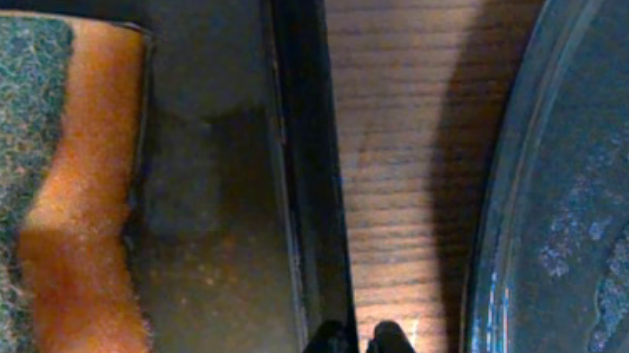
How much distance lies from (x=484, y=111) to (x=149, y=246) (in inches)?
3.54

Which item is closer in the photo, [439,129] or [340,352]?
[340,352]

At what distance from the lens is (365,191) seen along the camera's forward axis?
135 mm

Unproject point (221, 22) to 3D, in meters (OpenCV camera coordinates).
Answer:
(-0.022, -0.037, 0.132)

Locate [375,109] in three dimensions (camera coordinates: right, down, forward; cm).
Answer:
(1.5, -1.7, 13.3)

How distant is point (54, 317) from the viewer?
113 millimetres

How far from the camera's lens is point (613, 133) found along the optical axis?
0.446 ft

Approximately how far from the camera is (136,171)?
0.433ft

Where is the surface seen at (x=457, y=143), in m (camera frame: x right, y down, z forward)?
(0.037, -0.009, 0.137)

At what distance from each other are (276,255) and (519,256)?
6.1 cm

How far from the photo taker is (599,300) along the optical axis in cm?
14.0

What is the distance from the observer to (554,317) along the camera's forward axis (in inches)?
5.46

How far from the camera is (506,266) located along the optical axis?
132mm

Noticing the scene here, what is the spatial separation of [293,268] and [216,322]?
0.076ft

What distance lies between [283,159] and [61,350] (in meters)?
0.062

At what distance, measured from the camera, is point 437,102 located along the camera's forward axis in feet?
0.443

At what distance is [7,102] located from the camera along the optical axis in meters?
0.108

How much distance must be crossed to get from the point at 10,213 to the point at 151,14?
0.053 metres

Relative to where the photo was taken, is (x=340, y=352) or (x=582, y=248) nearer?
(x=340, y=352)

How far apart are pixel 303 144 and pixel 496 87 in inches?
2.04
